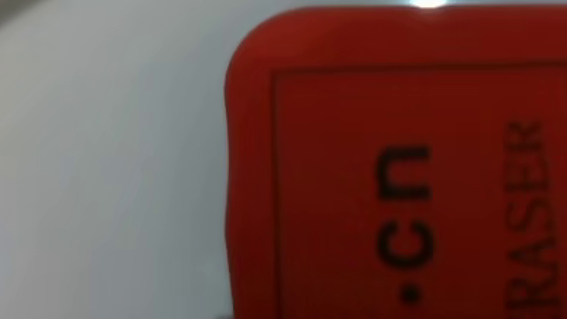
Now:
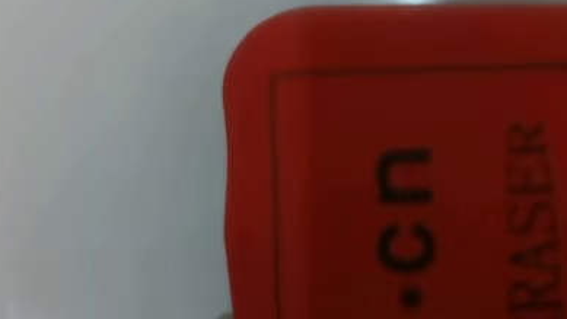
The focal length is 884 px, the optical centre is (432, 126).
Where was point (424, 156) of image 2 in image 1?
moved
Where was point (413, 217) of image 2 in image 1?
moved
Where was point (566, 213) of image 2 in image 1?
moved
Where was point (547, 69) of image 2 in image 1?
moved
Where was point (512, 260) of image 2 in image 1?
moved
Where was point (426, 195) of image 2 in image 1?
moved
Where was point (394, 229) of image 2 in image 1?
moved
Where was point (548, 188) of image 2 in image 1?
moved
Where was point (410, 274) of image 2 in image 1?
moved
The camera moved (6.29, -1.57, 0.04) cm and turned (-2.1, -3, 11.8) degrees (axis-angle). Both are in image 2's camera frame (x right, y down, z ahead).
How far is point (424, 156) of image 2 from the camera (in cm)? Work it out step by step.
In image 1: it moved, so can't triangulate
Estimated depth ≈ 9.0 cm
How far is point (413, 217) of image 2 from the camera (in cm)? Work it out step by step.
In image 1: it moved, so can't triangulate
Estimated depth ≈ 9.1 cm
